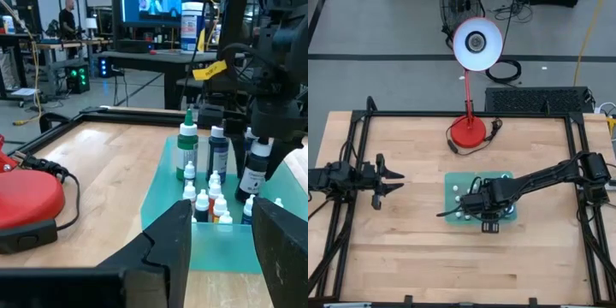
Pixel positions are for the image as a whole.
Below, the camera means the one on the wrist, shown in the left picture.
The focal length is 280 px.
Does the surface at (x=217, y=234) sit beyond the 10 cm mark from the camera? (yes/no)
Answer:
Yes.
Does the white cap at (x=261, y=148) sit beyond the 50 cm mark from the camera? (yes/no)
Answer:
No.
Does the surface at (x=128, y=234) sit beyond the 70 cm mark from the camera? (yes/no)
Answer:
No.
Does the surface at (x=291, y=262) sit beyond the 3 cm mark from the camera? (yes/no)
Answer:
Yes.
Does the surface at (x=66, y=42) sit beyond the 700 cm mark from the camera? (yes/no)
Answer:
No.
Does the surface at (x=141, y=130) sit beyond the 50 cm mark from the camera? (yes/no)
Answer:
Yes.
How far into the scene is the surface at (x=240, y=254), counting from the camera? Roughly is fine.
Answer:
27 cm.
Distance of the surface at (x=14, y=112) from the lens? Roughly is fine.
Answer:
370 cm.
